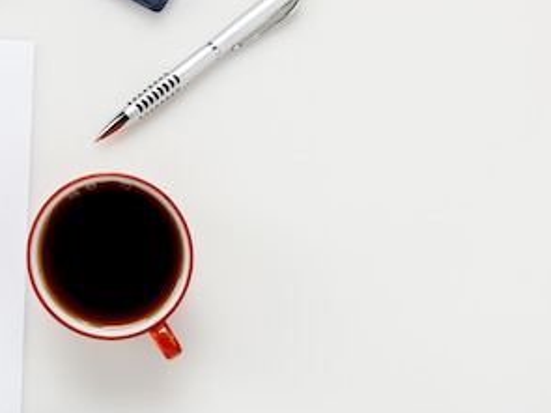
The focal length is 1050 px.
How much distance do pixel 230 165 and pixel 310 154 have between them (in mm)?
58

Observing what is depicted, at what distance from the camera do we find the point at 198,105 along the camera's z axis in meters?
0.75

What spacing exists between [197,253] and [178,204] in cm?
4

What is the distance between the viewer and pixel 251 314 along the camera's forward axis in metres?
0.75

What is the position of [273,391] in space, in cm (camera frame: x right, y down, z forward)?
(0, 13, 76)

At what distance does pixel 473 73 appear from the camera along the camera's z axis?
0.78 meters

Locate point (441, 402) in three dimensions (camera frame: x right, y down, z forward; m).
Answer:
(0.12, 0.14, 0.77)

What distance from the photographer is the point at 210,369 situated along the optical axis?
29.6 inches

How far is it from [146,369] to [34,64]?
0.23m

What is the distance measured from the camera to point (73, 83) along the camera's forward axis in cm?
74

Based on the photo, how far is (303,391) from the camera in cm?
76

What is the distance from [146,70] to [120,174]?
0.11 metres

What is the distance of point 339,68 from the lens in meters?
0.76

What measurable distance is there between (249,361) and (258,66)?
21 centimetres

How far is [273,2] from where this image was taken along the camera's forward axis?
0.73m

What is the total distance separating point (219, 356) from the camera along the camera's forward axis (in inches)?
29.6

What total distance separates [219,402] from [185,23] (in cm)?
27

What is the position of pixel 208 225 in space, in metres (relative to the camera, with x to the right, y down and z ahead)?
(-0.05, 0.01, 0.75)
